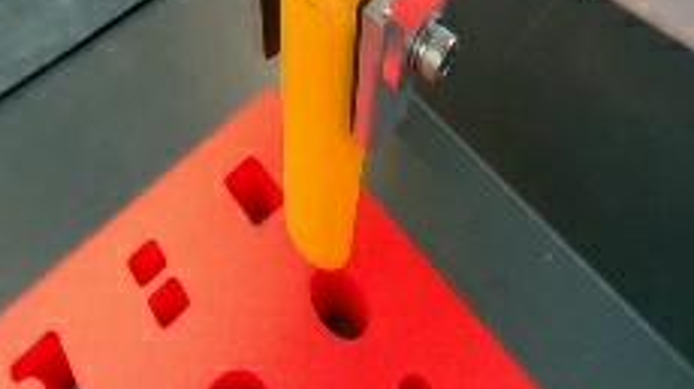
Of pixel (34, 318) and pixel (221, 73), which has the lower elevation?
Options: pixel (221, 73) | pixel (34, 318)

pixel (221, 73)

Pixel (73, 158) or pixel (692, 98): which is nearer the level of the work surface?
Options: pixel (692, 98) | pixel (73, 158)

pixel (73, 158)

